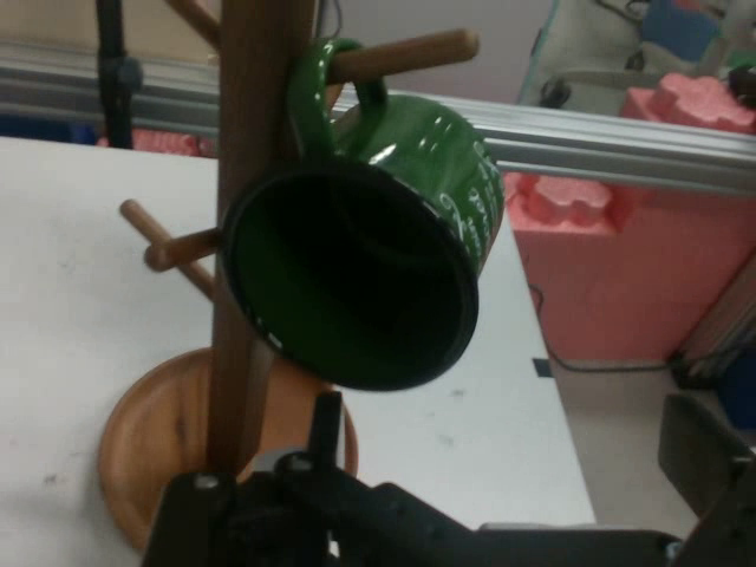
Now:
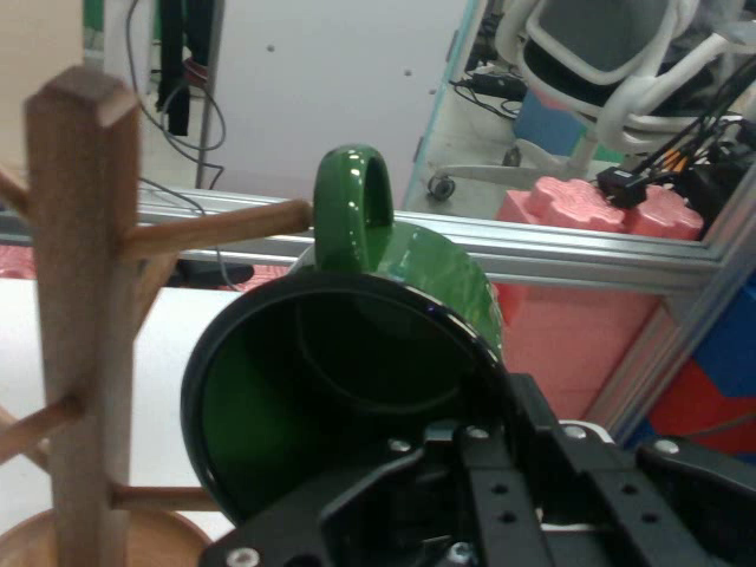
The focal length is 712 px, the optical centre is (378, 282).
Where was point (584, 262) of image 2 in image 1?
[707, 164]
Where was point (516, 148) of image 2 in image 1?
[641, 52]
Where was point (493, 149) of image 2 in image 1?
[615, 54]
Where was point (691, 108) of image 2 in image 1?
out of view
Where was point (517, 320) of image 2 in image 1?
[630, 226]
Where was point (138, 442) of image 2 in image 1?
hidden
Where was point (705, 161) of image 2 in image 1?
out of view
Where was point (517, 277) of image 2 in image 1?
[634, 177]
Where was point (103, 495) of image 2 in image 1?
hidden
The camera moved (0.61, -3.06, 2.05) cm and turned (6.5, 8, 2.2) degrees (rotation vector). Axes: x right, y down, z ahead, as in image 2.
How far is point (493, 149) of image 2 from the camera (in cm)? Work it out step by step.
In image 1: (615, 54)
Lens distortion: small
Without the rotation = (615, 54) rotated by (-6.5, -8, -2.2) degrees = (497, 140)
Shift in y = 140 − 149 = -9 px, too small to triangulate
Depth by eye ≈ 262.8 cm
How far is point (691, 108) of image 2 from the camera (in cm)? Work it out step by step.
In image 1: out of view, so can't triangulate
Depth by eye ≈ 170.7 cm
